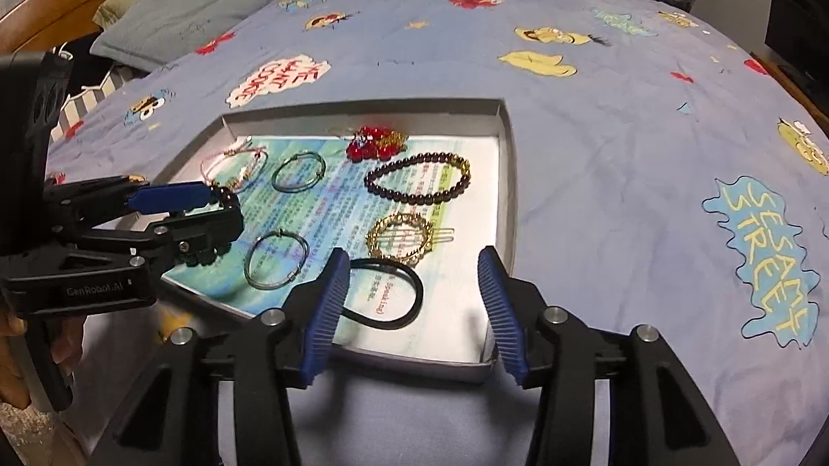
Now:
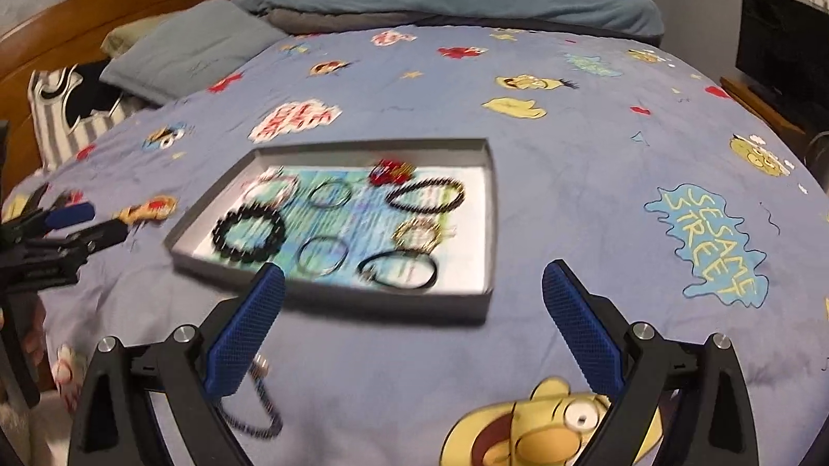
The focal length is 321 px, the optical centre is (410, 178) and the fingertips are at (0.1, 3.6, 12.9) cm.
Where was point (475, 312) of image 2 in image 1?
[469, 378]
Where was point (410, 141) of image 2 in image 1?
[404, 101]
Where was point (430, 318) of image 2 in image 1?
[407, 377]
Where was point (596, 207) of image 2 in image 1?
[647, 200]
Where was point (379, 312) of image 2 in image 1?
[338, 361]
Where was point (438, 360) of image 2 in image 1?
[413, 439]
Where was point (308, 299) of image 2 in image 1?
[246, 326]
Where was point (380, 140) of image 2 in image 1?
[368, 100]
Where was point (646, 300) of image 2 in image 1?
[701, 345]
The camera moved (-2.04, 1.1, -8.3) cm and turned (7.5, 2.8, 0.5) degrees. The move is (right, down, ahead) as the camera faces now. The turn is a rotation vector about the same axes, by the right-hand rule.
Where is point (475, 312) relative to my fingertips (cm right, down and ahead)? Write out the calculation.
In image 1: (469, 378)
Lens distortion: too large to triangulate
Depth ≈ 18.2 cm
Right of the camera ≈ 4.0 cm
Down from the camera ≈ 8.2 cm
From the fingertips = (right, down, depth) - fingertips = (4.0, 8.2, 18.2) - (0.1, 3.6, 12.9) = (3.9, 4.6, 5.3) cm
Between the fingers? no
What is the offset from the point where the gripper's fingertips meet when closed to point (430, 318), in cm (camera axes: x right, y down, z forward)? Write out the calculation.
In image 1: (407, 377)
Lens distortion: too large to triangulate
Depth ≈ 19.5 cm
Right of the camera ≈ 1.3 cm
Down from the camera ≈ 9.2 cm
From the fingertips = (right, down, depth) - fingertips = (1.3, 9.2, 19.5) - (0.1, 3.6, 12.9) = (1.2, 5.6, 6.6) cm
Between the fingers? no
